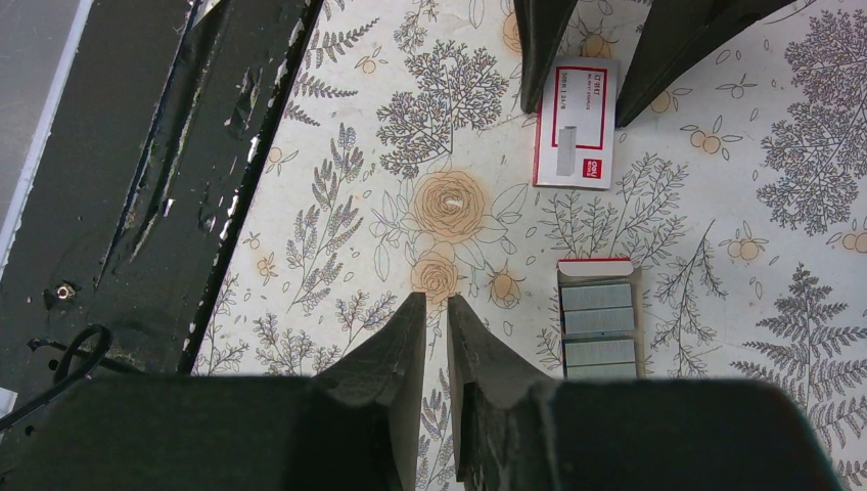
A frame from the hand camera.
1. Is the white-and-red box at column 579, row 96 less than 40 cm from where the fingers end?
Yes
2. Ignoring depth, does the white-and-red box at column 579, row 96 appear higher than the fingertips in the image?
Yes
